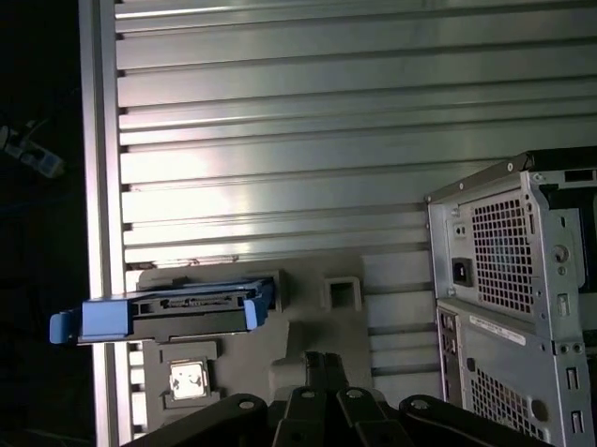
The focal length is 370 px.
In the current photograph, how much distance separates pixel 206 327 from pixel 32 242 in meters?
1.252

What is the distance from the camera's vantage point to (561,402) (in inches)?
7.39

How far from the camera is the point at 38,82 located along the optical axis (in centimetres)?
122.2

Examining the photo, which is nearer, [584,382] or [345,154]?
[584,382]

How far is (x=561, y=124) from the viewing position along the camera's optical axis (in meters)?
0.374

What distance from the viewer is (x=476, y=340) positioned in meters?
0.276

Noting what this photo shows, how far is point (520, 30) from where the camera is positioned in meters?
0.381

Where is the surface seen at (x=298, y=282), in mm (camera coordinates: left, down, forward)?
(0, 58, 361)

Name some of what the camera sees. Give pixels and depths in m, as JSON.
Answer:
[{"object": "disk", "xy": [169, 312], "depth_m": 0.211}, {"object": "grey holder", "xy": [316, 321], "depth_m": 0.357}]

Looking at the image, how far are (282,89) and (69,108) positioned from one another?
114.4cm

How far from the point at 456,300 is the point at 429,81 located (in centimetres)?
21.9

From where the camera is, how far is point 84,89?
379mm

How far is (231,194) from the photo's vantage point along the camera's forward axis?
14.66 inches

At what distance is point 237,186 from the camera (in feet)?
1.223

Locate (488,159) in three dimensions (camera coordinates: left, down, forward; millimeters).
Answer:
(-192, -64, 372)

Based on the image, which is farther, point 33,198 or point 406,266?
point 33,198

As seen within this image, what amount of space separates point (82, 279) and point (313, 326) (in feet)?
3.537
